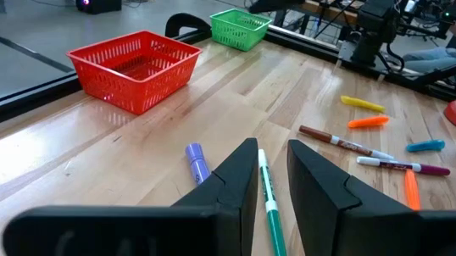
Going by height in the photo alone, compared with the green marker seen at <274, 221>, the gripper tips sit higher.
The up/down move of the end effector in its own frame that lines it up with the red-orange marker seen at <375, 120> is 127 millimeters down.
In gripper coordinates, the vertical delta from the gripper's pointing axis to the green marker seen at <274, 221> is 126 millimeters down.
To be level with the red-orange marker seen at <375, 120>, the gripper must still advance 333 millimeters.
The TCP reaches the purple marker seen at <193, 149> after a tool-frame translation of 75 millimeters to the left, 91 millimeters down and 168 millimeters forward.
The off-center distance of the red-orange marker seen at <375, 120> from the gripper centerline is 198 millimeters to the right.
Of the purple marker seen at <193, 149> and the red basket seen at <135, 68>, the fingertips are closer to the purple marker.
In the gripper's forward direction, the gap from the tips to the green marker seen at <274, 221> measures 99 millimeters.
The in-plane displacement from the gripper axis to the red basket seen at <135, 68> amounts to 203 millimeters to the left and 39 millimeters down.
